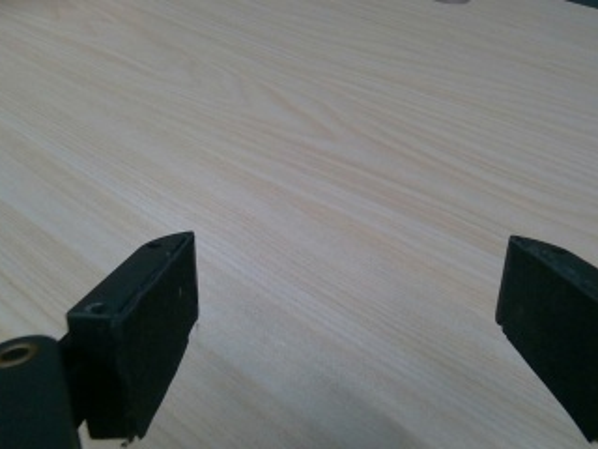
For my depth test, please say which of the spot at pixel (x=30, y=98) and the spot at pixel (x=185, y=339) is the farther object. spot at pixel (x=30, y=98)
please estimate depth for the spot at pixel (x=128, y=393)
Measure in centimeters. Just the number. 6.5
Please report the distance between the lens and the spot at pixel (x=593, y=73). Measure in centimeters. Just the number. 30.2
